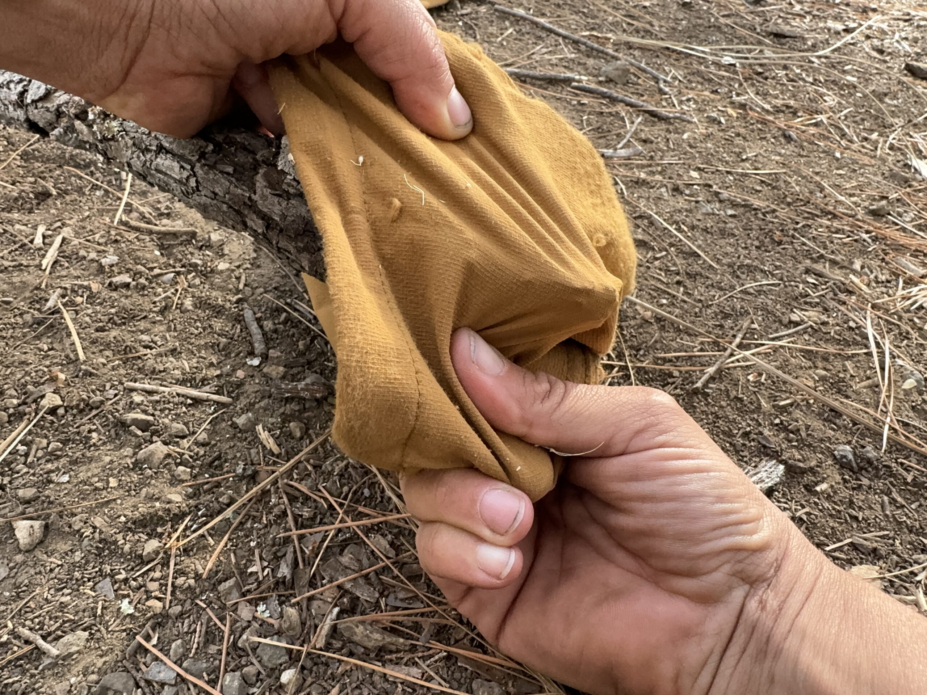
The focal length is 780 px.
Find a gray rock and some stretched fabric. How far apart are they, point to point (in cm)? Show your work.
Gray rock: at (370, 636), depth ≈ 31.4 cm
Stretched fabric: at (449, 256), depth ≈ 26.7 cm
Gap in the image plane ≈ 15.1 cm
Depth gap = 31.4 − 26.7 = 4.7 cm
Total distance = √(gap in the image plane² + depth gap²) = √(15.1² + 4.7²) = 15.8 cm
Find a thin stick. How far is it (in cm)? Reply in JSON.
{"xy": [259, 487], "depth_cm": 34.8}
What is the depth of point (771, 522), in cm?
30.9
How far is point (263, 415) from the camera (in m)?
0.37
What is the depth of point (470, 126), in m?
0.31
